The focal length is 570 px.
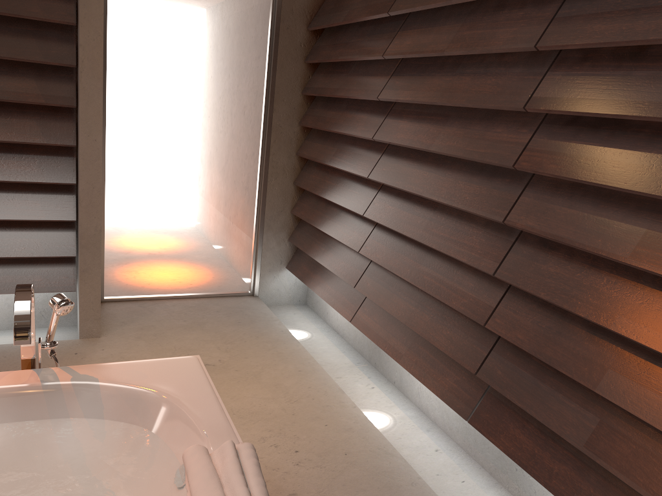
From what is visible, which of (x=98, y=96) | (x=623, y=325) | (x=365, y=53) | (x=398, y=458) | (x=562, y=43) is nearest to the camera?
(x=623, y=325)

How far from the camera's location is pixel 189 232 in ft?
11.6

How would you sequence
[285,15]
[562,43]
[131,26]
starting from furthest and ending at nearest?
[285,15] → [131,26] → [562,43]

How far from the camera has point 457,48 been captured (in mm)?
2174

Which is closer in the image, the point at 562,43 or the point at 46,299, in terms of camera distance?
the point at 562,43

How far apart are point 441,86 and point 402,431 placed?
4.85 ft

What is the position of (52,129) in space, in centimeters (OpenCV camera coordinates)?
(-136, -58, 280)

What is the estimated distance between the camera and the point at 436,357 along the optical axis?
2399 millimetres

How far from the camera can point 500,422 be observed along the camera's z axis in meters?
2.02

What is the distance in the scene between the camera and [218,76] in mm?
3370

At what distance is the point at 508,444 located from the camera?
1.95 meters

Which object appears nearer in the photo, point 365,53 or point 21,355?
point 21,355

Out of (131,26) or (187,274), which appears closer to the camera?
(131,26)

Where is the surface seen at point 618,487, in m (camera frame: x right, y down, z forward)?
(0.81, 0.68, 1.62)

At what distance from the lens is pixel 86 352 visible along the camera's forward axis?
2772mm

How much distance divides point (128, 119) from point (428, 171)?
1.79 metres

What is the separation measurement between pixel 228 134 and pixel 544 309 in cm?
226

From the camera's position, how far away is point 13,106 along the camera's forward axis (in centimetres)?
275

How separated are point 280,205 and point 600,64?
7.65ft

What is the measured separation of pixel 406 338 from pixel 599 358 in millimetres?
1041

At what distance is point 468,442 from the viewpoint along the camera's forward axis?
2400 mm

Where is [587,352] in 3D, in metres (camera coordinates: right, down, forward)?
(0.75, 0.31, 1.69)

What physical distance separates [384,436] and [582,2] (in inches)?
70.8
